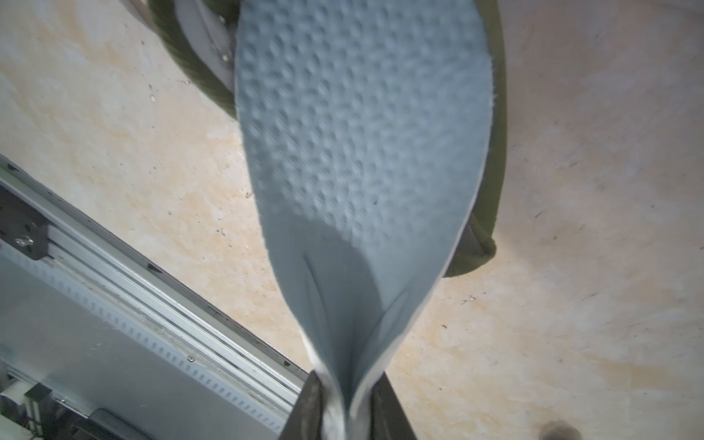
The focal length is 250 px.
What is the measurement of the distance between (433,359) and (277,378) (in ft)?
0.659

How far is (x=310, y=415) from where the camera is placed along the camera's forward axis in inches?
2.74

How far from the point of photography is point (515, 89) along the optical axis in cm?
13.5

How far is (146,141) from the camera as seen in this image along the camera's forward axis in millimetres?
203

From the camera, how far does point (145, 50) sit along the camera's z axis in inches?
6.70

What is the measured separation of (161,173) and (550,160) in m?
0.290

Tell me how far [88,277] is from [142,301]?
69 mm

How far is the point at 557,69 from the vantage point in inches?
5.01

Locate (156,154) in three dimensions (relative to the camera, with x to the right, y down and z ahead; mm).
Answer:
(-161, -60, 207)

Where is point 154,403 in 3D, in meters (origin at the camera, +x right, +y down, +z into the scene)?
(-0.341, 0.282, 0.434)

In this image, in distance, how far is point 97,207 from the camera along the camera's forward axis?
25.2cm

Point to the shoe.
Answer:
(495, 152)

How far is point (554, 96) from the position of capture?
133mm

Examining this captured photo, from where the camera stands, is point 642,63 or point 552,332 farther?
point 552,332

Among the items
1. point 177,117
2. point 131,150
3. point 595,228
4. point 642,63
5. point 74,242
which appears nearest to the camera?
point 642,63

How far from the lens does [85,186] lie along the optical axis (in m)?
0.242

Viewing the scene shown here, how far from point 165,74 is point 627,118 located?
28.4cm

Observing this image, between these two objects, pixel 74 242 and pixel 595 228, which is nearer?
pixel 595 228
